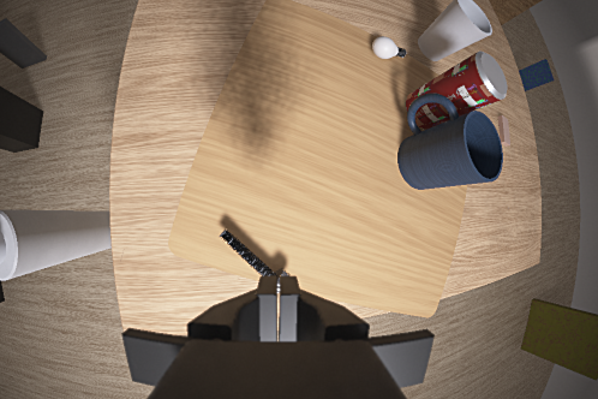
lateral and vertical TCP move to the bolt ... 1in to the left; 0in up
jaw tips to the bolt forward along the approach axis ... 4in
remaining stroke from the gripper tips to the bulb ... 5in
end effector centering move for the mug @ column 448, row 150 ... 6in to the right; 4in up
